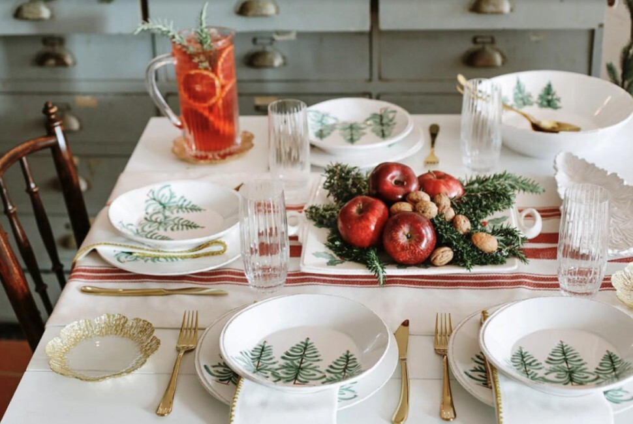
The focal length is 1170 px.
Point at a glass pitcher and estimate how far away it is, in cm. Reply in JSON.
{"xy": [203, 93], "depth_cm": 218.4}
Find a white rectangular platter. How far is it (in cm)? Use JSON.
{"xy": [340, 267], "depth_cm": 180.0}
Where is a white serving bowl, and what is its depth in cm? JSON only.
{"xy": [305, 342], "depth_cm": 162.3}
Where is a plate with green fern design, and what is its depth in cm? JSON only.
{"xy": [228, 377], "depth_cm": 156.4}
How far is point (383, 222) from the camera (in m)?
1.808
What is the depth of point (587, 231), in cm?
169.0
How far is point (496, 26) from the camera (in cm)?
295.3
